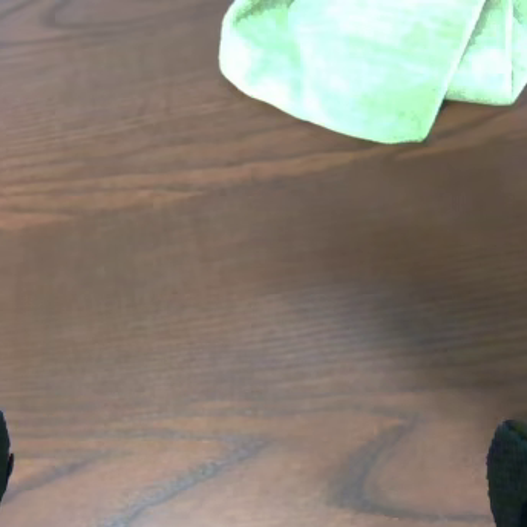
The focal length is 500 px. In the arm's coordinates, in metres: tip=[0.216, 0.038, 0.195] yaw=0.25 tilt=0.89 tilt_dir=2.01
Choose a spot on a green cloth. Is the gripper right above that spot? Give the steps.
Green cloth: pixel (354, 62)
Spot straight below the gripper: (327, 490)
Error right in the picture ≈ 0.038 m
Error up in the picture ≈ 0.286 m
Picture right, in the arm's axes = (cos(yaw), sin(yaw)) = (cos(0.25), sin(0.25)) = (0.969, 0.247)
Picture up, in the arm's axes = (-sin(yaw), cos(yaw)) = (-0.247, 0.969)
Move = error right × picture right + error up × picture up = 0.038 × (0.969, 0.247) + 0.286 × (-0.247, 0.969) = (-0.034, 0.287) m
New position = tip + move = (0.216, 0.038) + (-0.034, 0.287) = (0.182, 0.325) m
Length of the move = √((-0.034)² + 0.287²) = 0.289 m
Lined up (within 0.02 m)? 0.289 ≥ 0.02, so no
